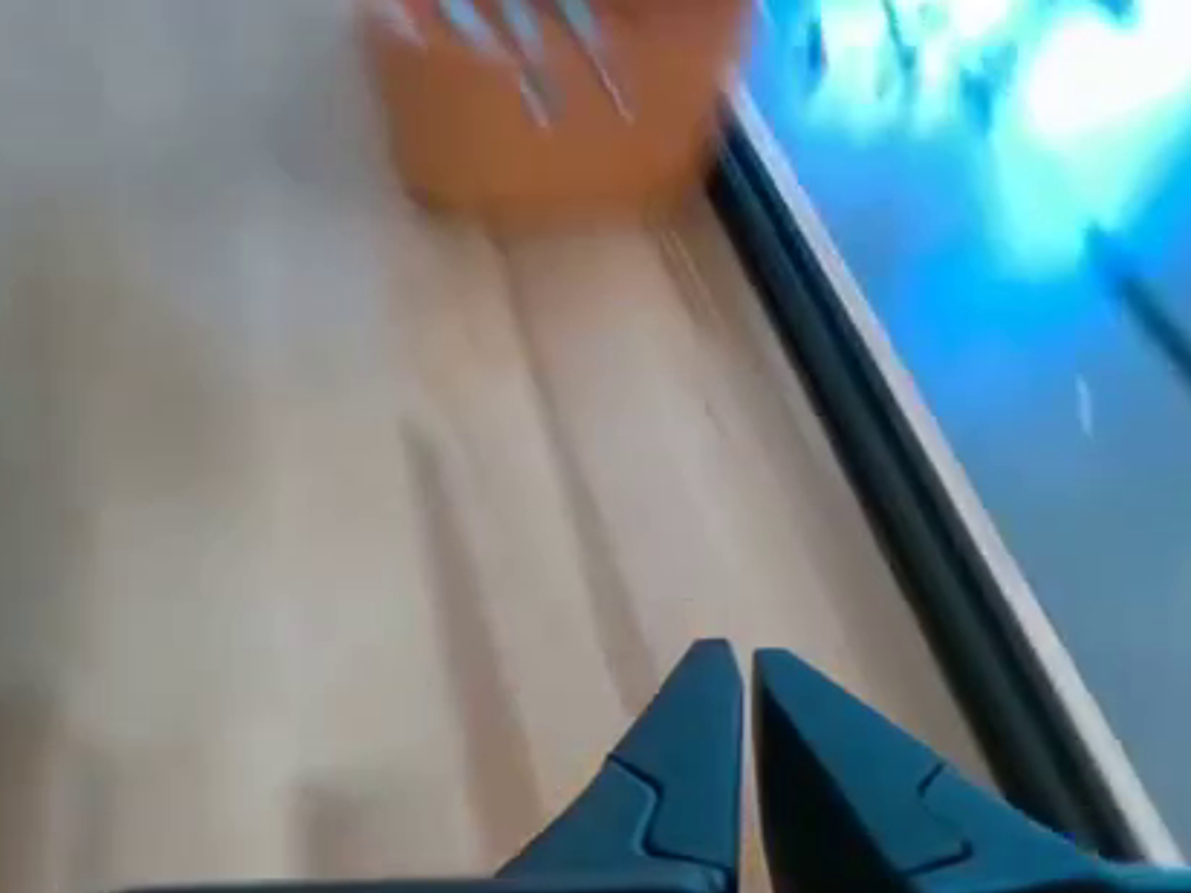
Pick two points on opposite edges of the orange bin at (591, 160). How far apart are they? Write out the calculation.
True size ≈ 12.1 cm
Edge pixels: (385, 109), (721, 109)
Apparent size = 721 - 385 = 336 px
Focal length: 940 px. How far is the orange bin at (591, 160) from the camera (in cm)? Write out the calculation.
Distance from the camera = focal length · true size / apparent size = 940 · 12.1 / 336 = 33.9 cm
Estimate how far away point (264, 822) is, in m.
0.227
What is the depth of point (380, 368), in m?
0.315
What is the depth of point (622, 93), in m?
0.326
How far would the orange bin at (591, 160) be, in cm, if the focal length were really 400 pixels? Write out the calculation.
Distance from the camera = focal length · true size / apparent size = 400 · 12.1 / 336 = 14.4 cm
